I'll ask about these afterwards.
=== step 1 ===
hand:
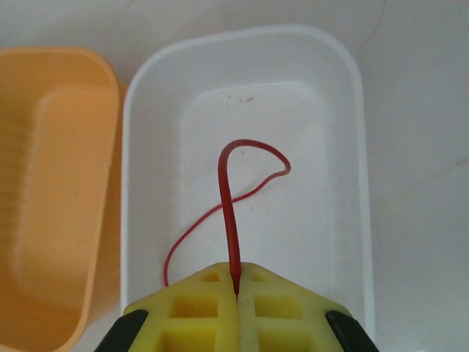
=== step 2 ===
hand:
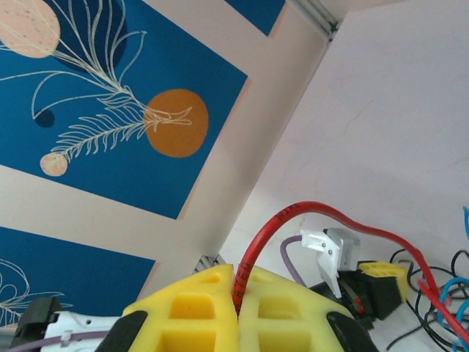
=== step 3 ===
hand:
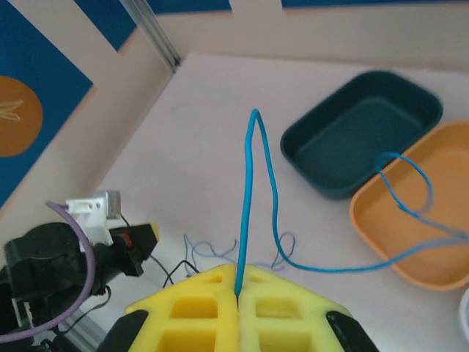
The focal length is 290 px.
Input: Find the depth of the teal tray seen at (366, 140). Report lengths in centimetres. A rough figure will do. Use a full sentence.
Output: The distance from the camera to the teal tray seen at (366, 140) comes out to 52 centimetres.
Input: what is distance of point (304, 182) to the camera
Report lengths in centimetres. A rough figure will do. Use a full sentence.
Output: The image puts point (304, 182) at a depth of 53 centimetres.
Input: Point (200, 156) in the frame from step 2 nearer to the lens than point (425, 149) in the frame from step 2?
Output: no
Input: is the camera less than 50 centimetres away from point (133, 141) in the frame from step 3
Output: no
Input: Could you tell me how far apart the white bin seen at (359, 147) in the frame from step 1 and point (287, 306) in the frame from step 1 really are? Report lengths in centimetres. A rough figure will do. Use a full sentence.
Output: The actual distance between the white bin seen at (359, 147) in the frame from step 1 and point (287, 306) in the frame from step 1 is close to 13 centimetres.
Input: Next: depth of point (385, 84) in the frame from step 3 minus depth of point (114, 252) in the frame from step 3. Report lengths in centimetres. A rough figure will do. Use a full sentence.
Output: Taking point (114, 252) in the frame from step 3 as the reference, point (385, 84) in the frame from step 3 is farther away by 11 centimetres.
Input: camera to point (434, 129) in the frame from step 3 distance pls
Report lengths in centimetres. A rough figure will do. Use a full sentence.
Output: Point (434, 129) in the frame from step 3 lies at roughly 43 centimetres from the camera.
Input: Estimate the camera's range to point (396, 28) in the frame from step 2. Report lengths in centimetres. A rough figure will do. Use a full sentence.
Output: Point (396, 28) in the frame from step 2 is at a depth of 58 centimetres.
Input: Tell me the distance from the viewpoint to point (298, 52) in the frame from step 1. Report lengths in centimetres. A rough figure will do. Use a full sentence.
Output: In camera coordinates, point (298, 52) in the frame from step 1 has a depth of 19 centimetres.
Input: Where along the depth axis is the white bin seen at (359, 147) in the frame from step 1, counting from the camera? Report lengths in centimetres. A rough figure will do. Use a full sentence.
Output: From where the picture was taken, the white bin seen at (359, 147) in the frame from step 1 is about 17 centimetres away.
